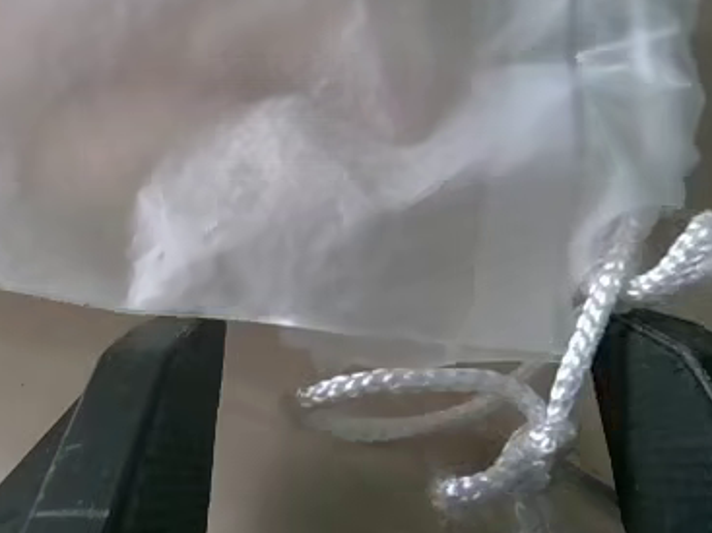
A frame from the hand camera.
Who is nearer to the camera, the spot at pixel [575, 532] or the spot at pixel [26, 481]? spot at pixel [26, 481]
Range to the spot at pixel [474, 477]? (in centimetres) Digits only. 9.4
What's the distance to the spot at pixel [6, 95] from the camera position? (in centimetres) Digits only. 8.8
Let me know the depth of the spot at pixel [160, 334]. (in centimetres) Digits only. 8.1
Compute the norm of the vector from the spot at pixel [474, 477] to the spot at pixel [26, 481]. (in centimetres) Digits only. 5.2
